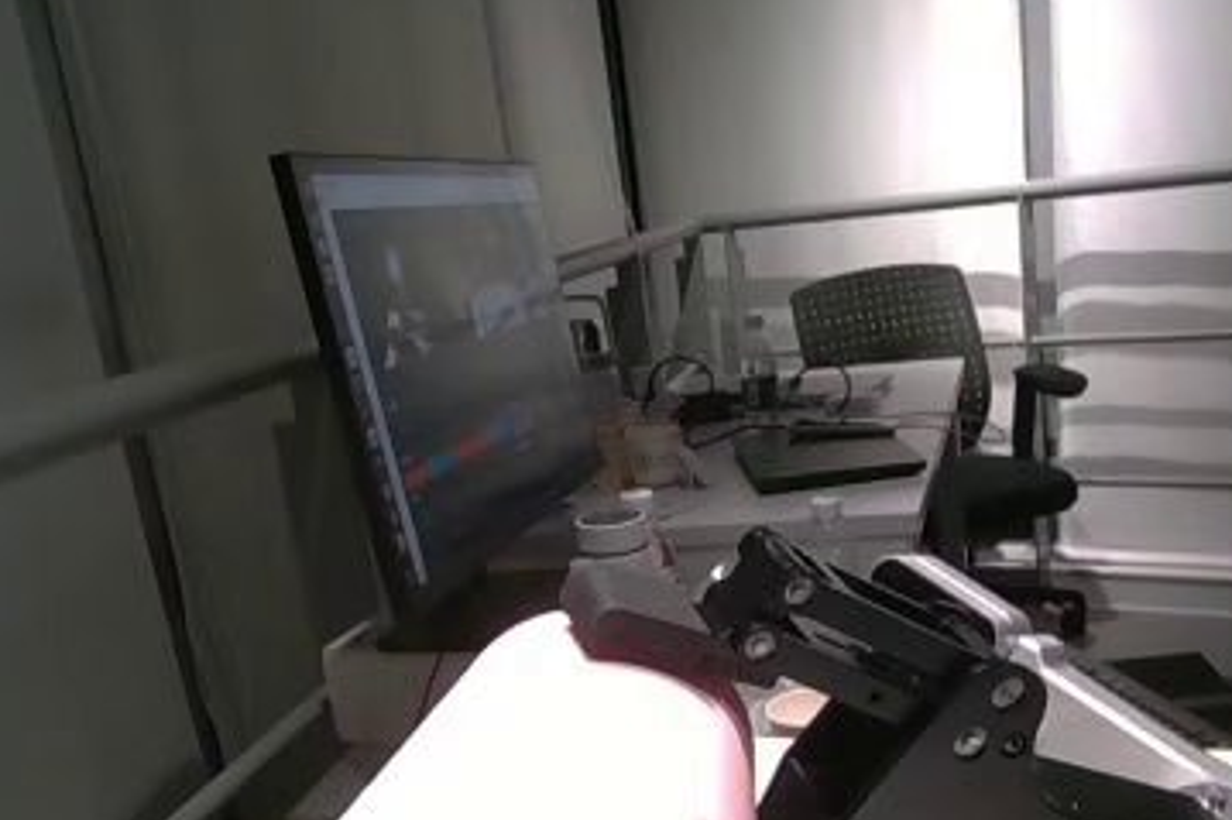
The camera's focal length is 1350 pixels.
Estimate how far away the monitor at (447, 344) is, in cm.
123.5
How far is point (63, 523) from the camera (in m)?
1.27
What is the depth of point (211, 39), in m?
1.60
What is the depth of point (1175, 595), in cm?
325.7
